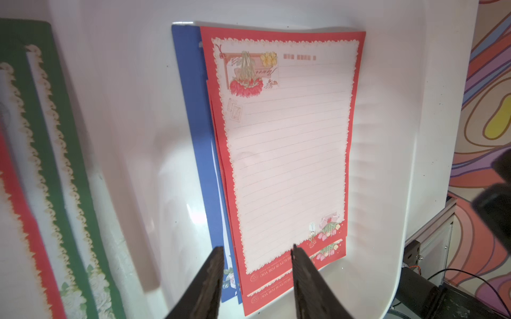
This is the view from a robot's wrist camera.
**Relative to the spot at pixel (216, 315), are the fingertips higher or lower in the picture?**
higher

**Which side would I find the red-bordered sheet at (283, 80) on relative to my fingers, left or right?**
right

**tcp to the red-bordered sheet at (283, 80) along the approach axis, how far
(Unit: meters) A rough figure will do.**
0.13 m

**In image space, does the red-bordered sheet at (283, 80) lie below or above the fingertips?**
above

